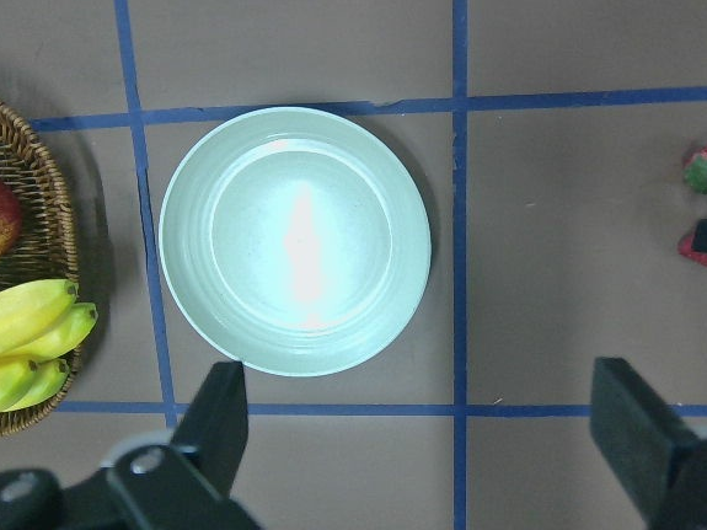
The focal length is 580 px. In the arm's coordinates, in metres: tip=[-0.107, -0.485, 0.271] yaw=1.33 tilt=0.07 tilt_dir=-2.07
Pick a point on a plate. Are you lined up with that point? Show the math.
Plate: pixel (294, 225)
Where the gripper would land: (423, 222)
Error right in the picture ≈ -0.095 m
Error up in the picture ≈ -0.006 m
Picture right, in the arm's axes = (cos(yaw), sin(yaw)) = (cos(1.33), sin(1.33)) = (0.238, 0.971)
Picture up, in the arm's axes = (-sin(yaw), cos(yaw)) = (-0.971, 0.238)
Move = error right · picture right + error up · picture up = -0.095 · (0.238, 0.971) + (-0.006) · (-0.971, 0.238) = (-0.017, -0.094) m
Target = tip + move = (-0.107, -0.485) + (-0.017, -0.094) = (-0.124, -0.579) m
Length of the move = √((-0.017)² + (-0.094)²) = 0.096 m
Lined up (within 0.02 m)? 0.096 ≥ 0.02, so no
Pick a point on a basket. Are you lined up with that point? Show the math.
Basket: pixel (10, 151)
Where the gripper would land: (423, 222)
Error right in the picture ≈ -0.310 m
Error up in the picture ≈ 0.052 m
Picture right, in the arm's axes = (cos(yaw), sin(yaw)) = (cos(1.33), sin(1.33)) = (0.238, 0.971)
Picture up, in the arm's axes = (-sin(yaw), cos(yaw)) = (-0.971, 0.238)
Move = error right · picture right + error up · picture up = -0.310 · (0.238, 0.971) + 0.052 · (-0.971, 0.238) = (-0.124, -0.289) m
Target = tip + move = (-0.107, -0.485) + (-0.124, -0.289) = (-0.231, -0.774) m
Length of the move = √((-0.124)² + (-0.289)²) = 0.314 m
Lined up (within 0.02 m)? 0.314 ≥ 0.02, so no
